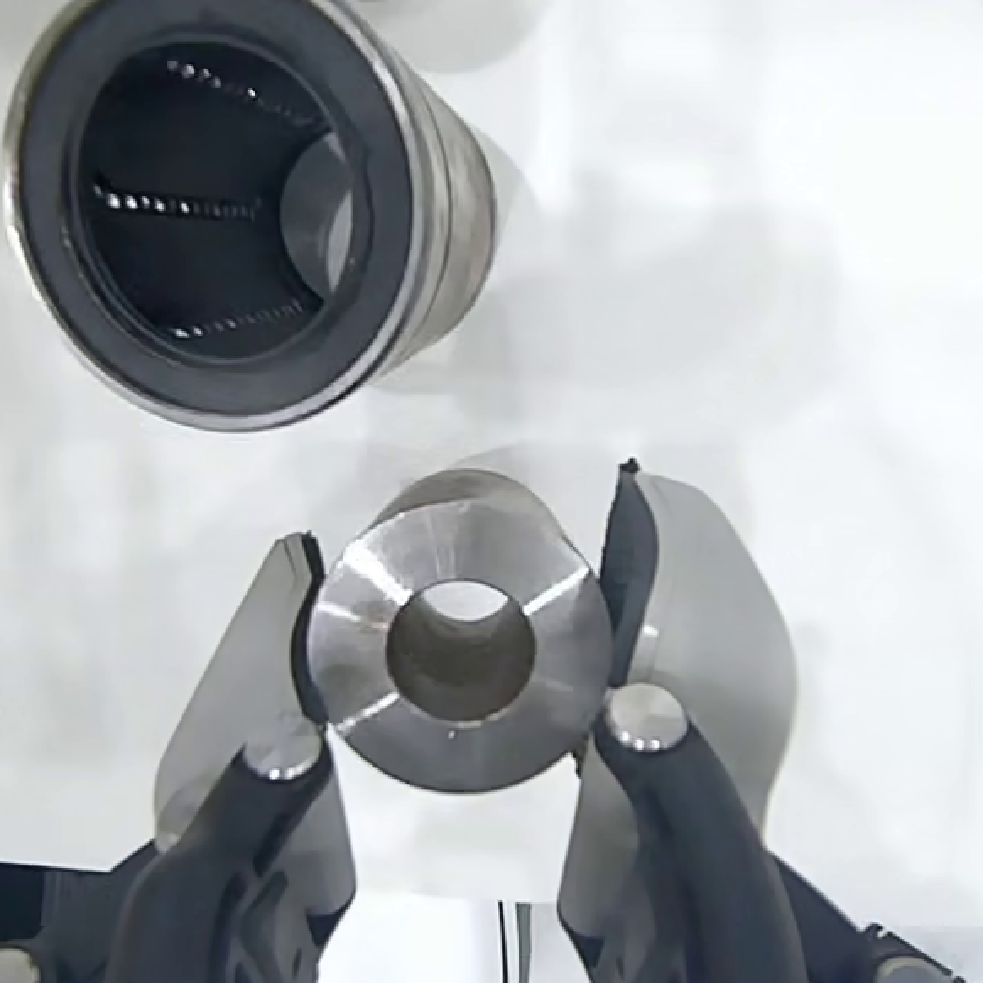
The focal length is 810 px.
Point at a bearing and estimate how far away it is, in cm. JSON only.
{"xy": [232, 190], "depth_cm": 13.5}
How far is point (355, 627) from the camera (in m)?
0.104
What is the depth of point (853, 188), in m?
0.139
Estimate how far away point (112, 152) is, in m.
0.099
